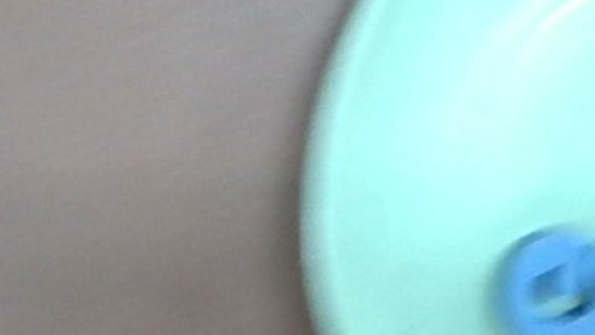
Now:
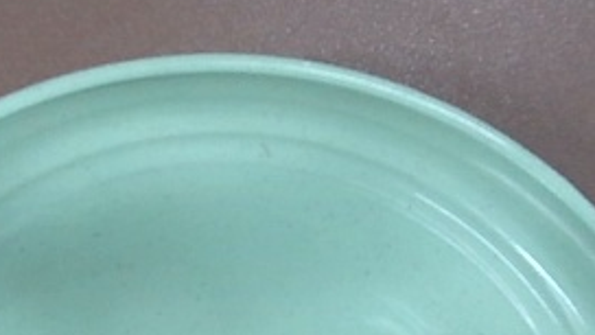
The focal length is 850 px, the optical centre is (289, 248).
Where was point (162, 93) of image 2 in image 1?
out of view
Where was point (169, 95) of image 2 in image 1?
out of view
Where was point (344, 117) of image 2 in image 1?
out of view
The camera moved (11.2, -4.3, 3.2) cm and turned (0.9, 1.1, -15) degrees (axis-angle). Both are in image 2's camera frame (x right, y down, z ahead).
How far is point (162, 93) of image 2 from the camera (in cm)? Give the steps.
Match in image 1: out of view, so can't triangulate
Estimated depth ≈ 15.4 cm
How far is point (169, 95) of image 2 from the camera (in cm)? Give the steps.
Match in image 1: out of view, so can't triangulate
Estimated depth ≈ 15.5 cm
